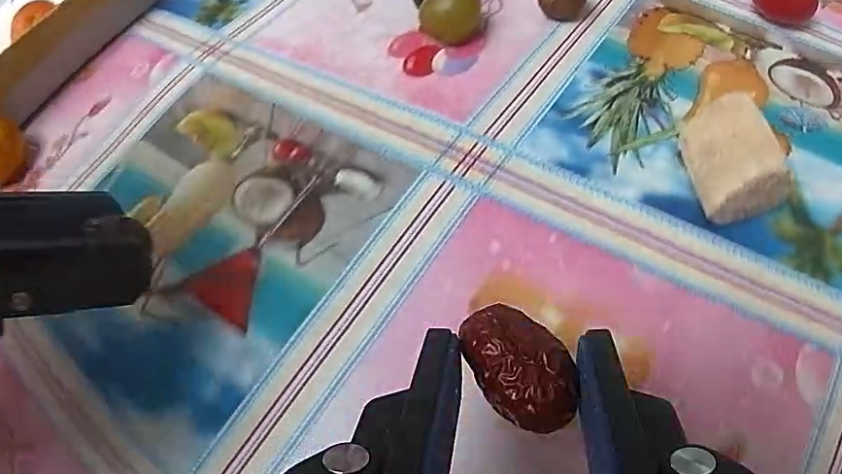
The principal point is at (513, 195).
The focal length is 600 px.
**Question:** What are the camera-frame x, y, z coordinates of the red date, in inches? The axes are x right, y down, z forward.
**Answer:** (0.1, 1.4, 4.5)

